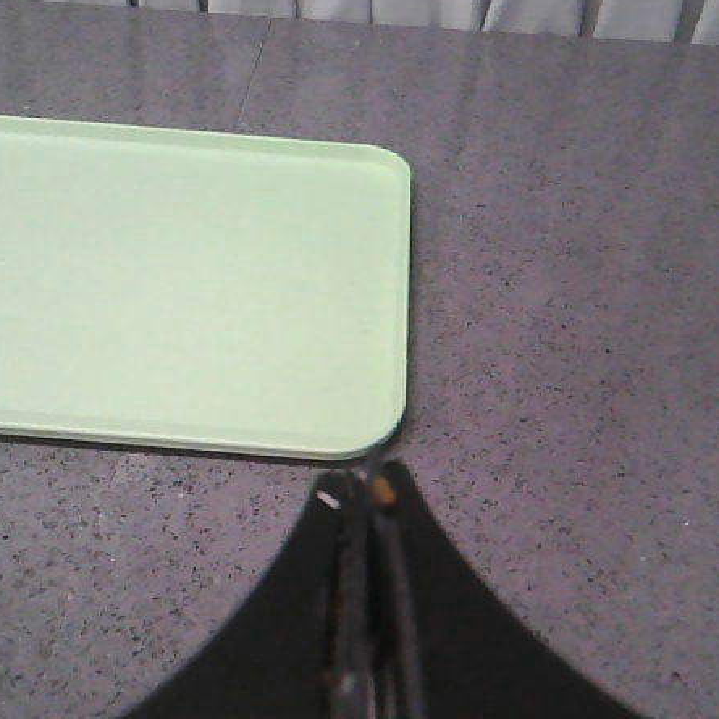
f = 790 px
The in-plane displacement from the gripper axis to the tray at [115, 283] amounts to 13 centimetres to the left and 7 centimetres down.
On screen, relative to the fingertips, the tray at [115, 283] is higher.
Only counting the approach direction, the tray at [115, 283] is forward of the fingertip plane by 32 centimetres.
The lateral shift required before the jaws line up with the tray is 13 centimetres to the left.
